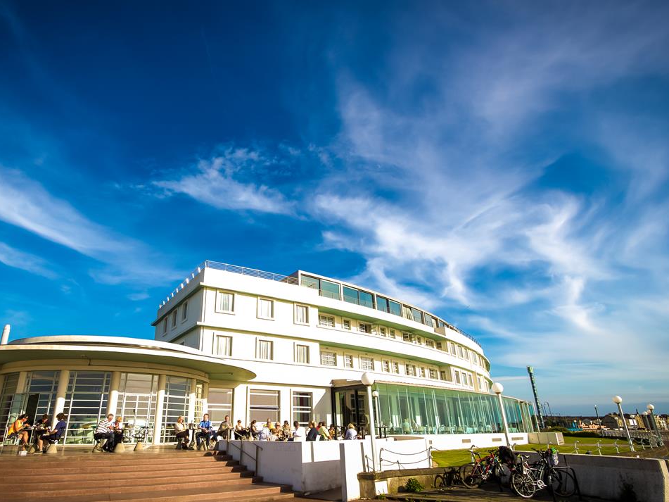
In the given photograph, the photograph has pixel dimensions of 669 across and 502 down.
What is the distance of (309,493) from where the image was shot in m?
13.8

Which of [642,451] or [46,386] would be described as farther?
[642,451]

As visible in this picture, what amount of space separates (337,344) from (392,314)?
26.9 ft

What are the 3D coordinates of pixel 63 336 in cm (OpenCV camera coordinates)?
(-1161, 374, 1808)

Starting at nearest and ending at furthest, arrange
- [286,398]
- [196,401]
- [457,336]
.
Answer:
1. [196,401]
2. [286,398]
3. [457,336]

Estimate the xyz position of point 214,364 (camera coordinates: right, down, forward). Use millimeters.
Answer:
(-5716, 5422, 20472)

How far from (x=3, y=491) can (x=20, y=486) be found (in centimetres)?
39

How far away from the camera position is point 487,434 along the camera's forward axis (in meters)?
35.6

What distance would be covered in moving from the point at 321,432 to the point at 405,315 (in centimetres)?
2329

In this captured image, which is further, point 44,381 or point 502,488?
point 44,381

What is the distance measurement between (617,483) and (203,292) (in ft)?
71.3

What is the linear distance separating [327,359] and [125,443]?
642 inches

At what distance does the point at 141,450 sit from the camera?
53.6ft

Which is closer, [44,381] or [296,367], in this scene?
[44,381]

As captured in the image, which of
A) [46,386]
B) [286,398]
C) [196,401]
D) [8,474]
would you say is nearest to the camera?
[8,474]

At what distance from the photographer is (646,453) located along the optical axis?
2358 cm

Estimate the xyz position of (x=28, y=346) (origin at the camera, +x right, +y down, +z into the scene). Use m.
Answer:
(-11.72, 3.72, 16.05)

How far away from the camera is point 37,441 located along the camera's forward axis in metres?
15.1

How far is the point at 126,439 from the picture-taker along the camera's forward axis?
18.3 meters

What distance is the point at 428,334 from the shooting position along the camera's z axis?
142 feet

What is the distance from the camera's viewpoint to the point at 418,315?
4383 centimetres

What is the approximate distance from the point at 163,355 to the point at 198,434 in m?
3.61

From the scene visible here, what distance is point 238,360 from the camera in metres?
26.4
